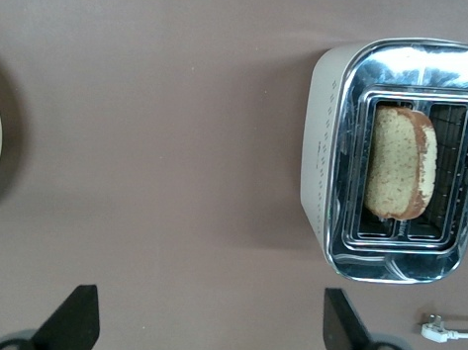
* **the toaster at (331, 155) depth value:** 375 millimetres.
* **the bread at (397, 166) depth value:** 349 millimetres.
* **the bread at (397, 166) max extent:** 102 millimetres.
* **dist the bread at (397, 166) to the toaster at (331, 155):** 60 millimetres.
